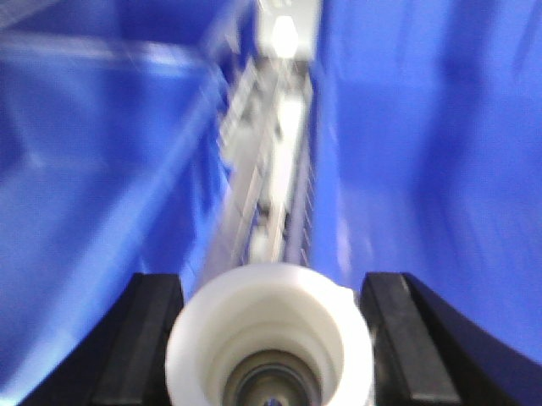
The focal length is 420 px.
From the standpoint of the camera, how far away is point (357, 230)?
0.514m

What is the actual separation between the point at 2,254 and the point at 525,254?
59.5 cm

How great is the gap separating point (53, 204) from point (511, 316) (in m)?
0.543

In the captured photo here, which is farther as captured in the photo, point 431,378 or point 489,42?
point 489,42

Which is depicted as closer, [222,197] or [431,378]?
[431,378]

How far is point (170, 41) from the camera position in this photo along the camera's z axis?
89.6 cm

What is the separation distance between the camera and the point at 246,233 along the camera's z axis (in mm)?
497

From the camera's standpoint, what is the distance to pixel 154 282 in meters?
0.104

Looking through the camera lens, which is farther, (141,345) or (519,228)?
(519,228)

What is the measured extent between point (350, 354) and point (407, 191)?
0.502 m

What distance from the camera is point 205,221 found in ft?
1.654

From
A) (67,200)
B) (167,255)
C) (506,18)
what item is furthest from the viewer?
(67,200)

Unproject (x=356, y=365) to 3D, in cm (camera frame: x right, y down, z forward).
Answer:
(1.8, 3.6, 8.7)

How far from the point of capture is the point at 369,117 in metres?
0.516

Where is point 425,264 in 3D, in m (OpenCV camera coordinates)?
(0.175, 0.085, 0.477)

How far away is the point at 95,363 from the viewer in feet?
0.256

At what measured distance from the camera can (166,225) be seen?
379 millimetres

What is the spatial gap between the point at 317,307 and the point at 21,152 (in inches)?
24.15

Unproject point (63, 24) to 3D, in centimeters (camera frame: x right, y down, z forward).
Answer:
(-37.6, -30.0, 76.8)

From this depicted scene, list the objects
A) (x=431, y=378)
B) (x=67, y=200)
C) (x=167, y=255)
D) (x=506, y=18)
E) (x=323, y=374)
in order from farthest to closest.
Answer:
1. (x=67, y=200)
2. (x=506, y=18)
3. (x=167, y=255)
4. (x=323, y=374)
5. (x=431, y=378)

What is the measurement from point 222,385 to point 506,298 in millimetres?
437

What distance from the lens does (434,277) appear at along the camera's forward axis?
1.520ft

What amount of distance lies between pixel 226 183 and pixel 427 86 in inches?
10.66
